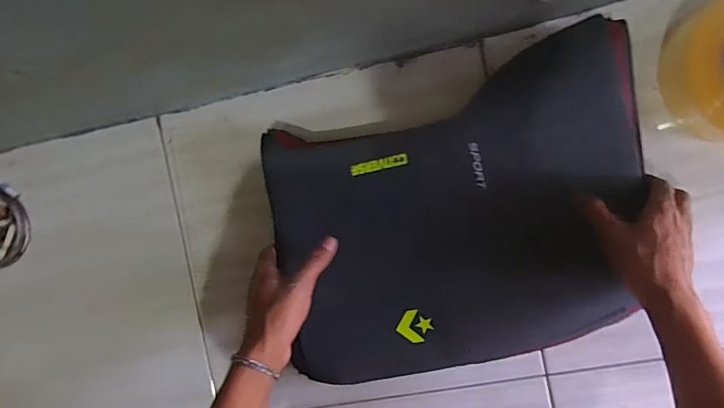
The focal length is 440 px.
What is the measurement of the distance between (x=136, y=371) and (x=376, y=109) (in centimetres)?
69.9

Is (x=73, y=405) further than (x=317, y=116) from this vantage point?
Yes

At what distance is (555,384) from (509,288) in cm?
14.4

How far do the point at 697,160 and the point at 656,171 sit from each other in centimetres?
4.4

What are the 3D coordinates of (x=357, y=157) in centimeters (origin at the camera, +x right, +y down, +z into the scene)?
(-0.4, -5.2, 48.9)

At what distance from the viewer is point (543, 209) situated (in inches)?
17.81

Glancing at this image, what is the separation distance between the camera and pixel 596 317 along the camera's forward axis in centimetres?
44.1

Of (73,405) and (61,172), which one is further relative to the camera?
(73,405)

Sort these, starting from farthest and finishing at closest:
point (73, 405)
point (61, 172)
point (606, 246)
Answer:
point (73, 405) → point (61, 172) → point (606, 246)

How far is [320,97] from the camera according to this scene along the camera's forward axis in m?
0.519

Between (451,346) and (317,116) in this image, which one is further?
(317,116)

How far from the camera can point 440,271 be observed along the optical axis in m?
0.477

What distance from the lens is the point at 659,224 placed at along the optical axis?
1.209ft

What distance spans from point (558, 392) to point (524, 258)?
0.572 ft

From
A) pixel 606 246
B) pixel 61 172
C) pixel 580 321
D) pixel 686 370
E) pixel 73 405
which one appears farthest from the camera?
pixel 73 405

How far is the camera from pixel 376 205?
0.485 meters

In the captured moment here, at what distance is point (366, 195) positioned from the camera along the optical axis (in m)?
0.484

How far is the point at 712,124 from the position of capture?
427 millimetres

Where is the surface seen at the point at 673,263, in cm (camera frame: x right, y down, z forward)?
(25.9, 4.9, 35.0)

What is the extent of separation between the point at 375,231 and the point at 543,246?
0.180m

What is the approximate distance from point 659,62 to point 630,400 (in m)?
0.370

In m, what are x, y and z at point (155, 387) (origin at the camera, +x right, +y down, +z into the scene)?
(-0.389, 0.348, 0.886)

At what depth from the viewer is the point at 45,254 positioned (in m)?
0.647
